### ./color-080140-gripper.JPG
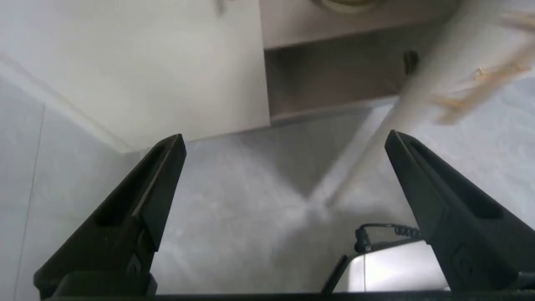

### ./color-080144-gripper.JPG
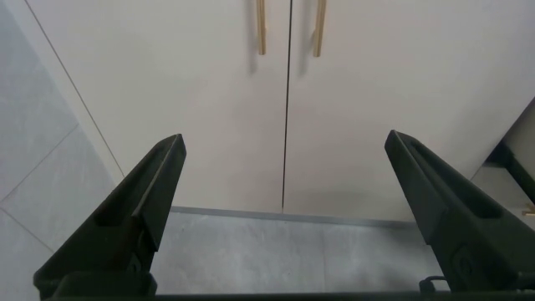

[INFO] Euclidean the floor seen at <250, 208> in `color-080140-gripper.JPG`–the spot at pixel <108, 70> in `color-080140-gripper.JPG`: 48.0 cm
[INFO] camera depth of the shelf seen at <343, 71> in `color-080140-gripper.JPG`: 75.3 cm
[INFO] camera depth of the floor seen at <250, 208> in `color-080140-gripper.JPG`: 76.9 cm
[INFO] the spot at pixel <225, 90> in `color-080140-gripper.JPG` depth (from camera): 55.2 cm
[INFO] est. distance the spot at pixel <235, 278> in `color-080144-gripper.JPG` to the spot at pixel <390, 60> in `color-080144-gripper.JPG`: 57.2 cm
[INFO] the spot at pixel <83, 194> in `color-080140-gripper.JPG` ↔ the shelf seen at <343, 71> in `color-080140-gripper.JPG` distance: 68.3 cm
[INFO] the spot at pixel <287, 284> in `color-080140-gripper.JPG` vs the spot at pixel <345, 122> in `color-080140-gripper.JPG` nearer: the spot at pixel <287, 284> in `color-080140-gripper.JPG`
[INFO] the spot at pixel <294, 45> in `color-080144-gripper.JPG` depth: 38.9 cm
